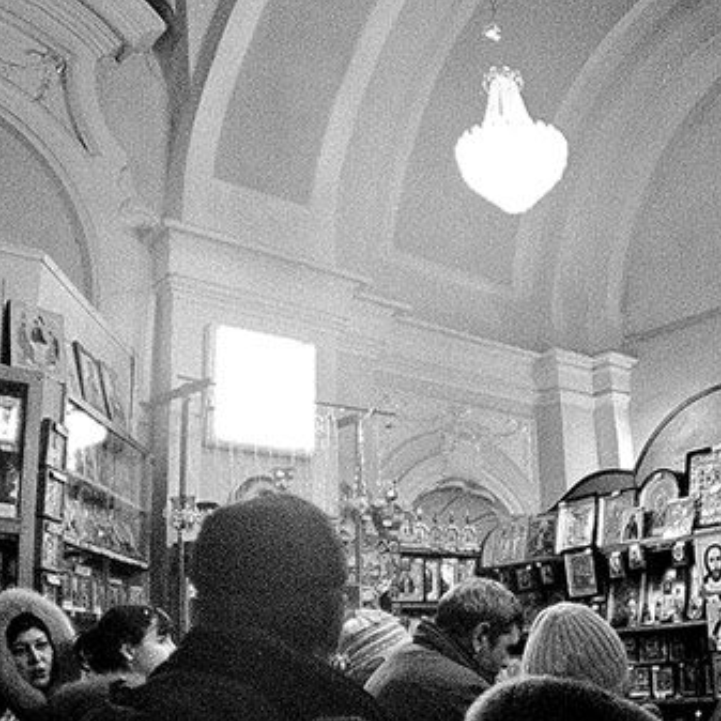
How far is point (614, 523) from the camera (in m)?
7.62
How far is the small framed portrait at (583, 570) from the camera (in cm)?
764.5
